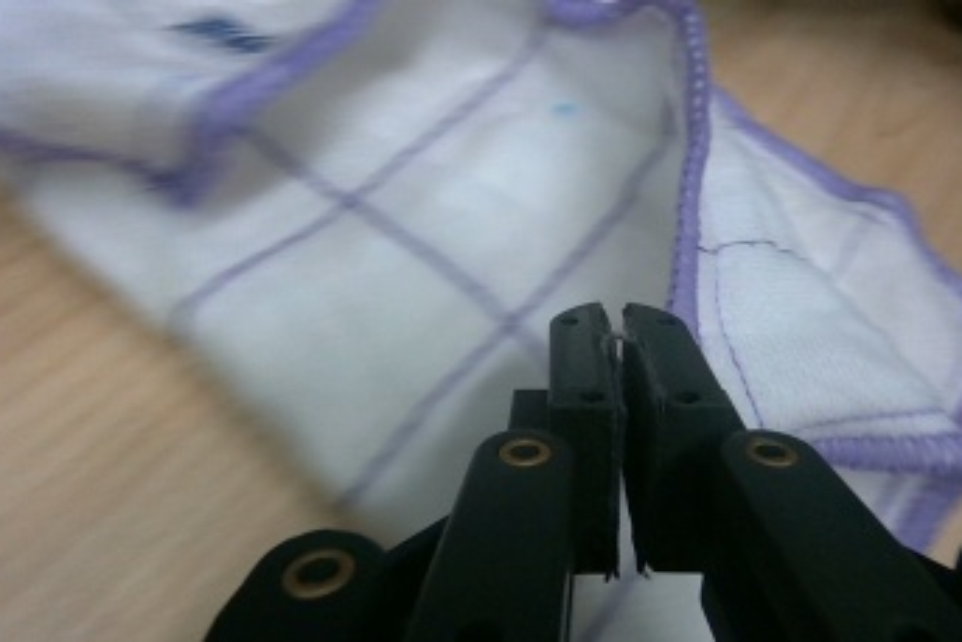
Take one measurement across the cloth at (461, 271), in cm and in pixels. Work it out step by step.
Physical span: about 20.3 cm
Edge pixels: (92, 269), (953, 274)
Span in the image = sqrt((953 - 92)^2 + (274 - 269)^2) = 861 px
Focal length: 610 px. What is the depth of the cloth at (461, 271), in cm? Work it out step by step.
Depth = focal length * physical span / span in the image = 610 * 20.3 / 861 = 14.4 cm
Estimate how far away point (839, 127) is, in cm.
17.7
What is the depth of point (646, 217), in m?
0.14
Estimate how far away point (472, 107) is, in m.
0.15
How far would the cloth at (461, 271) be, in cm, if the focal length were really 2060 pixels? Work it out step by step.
Depth = focal length * physical span / span in the image = 2060 * 20.3 / 861 = 48.6 cm
